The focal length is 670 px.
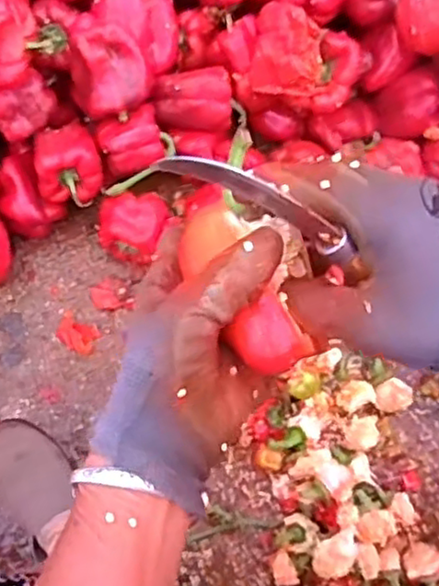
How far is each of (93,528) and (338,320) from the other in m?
0.146

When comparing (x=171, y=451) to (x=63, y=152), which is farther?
(x=63, y=152)

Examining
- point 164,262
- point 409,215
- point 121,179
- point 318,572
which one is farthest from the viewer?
point 121,179

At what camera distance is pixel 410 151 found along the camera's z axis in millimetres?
836

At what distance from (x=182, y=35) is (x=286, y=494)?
57.6 cm

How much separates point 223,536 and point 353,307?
0.550m

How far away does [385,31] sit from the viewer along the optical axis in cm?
81.1

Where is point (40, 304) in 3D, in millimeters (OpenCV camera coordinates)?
(-234, 16, 862)

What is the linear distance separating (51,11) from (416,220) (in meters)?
0.621

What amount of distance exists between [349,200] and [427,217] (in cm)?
3.3

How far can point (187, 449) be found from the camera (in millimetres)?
315

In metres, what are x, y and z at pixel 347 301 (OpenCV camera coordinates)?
(0.058, 0.004, 0.311)

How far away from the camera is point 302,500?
778 millimetres

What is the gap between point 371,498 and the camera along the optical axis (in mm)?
783

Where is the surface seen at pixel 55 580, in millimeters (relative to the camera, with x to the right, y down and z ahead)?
(-72, 126, 288)

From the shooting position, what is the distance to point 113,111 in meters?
0.777

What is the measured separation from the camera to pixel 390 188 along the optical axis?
30.0cm

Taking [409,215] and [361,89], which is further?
[361,89]

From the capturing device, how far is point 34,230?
2.744ft

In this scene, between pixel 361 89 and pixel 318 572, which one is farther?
pixel 361 89

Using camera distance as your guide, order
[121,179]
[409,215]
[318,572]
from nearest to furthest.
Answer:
1. [409,215]
2. [318,572]
3. [121,179]

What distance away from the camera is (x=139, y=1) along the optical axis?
79.8cm

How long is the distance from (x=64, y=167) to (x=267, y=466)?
42.4 centimetres
